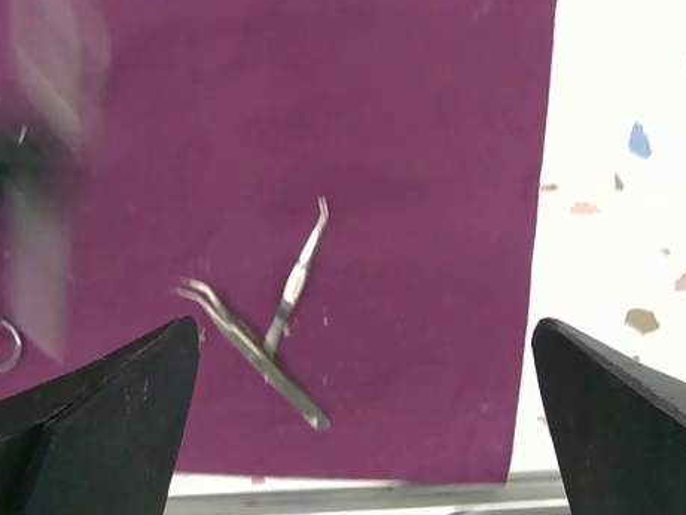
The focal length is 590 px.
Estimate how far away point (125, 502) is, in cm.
10.6
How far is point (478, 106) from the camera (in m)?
0.30
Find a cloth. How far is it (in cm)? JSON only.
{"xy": [340, 49], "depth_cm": 29.5}
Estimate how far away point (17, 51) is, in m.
0.30
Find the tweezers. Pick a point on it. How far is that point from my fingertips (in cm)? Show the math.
Where the fingertips would meet: pixel (365, 334), depth ≈ 14.9 cm
Tweezers: pixel (195, 290), depth ≈ 32.6 cm
Ahead = object depth − fingertip depth = 32.6 − 14.9 = 17.7 cm
Right of the fingertips ≈ -9.6 cm
Down from the fingertips ≈ -0.3 cm
Distance = √(ahead² + right² + down²) = √(17.7² + (-9.6)² + (-0.3)²) = 20.1 cm
